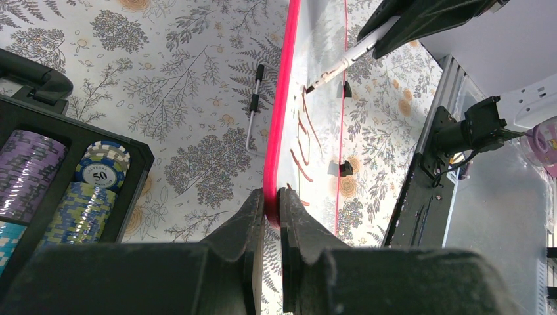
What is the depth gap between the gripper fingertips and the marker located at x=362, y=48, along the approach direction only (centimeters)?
Roughly 10.4 cm
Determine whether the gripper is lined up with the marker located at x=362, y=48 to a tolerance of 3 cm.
Nope
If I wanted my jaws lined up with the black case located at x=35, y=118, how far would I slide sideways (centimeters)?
21.2 cm left
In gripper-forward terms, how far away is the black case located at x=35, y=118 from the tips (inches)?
Roughly 4.1 in
